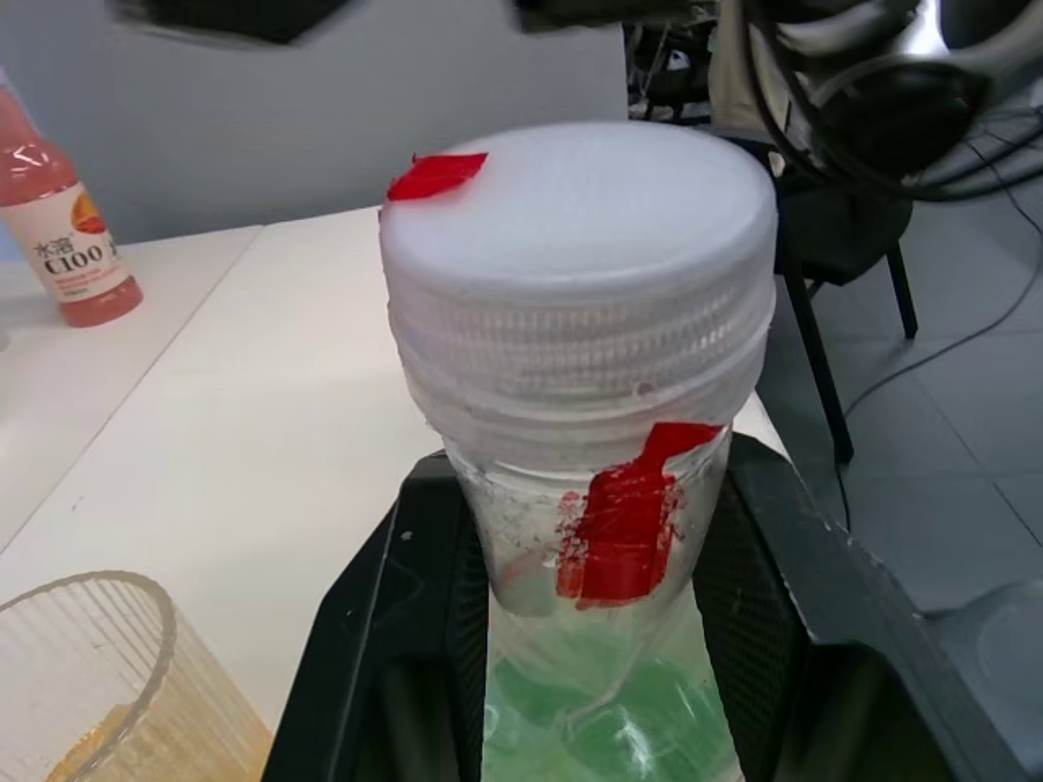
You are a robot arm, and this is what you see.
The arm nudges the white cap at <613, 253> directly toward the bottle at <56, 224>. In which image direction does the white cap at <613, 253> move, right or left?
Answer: left
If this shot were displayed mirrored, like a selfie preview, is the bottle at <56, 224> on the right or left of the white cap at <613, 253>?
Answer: right
